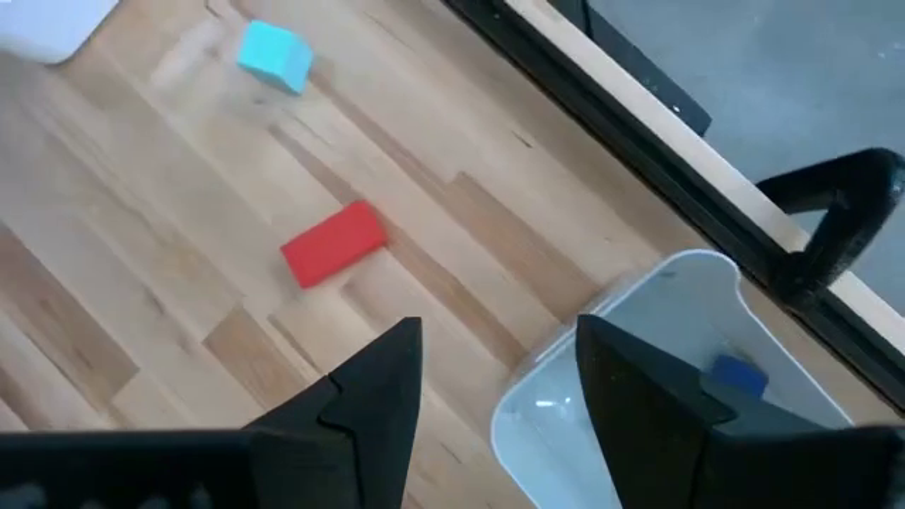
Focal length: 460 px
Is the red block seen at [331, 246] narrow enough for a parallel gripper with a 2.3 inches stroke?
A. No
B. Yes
B
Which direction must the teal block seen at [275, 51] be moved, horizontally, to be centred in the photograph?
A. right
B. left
A
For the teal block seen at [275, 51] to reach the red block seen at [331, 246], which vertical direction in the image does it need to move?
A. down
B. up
A
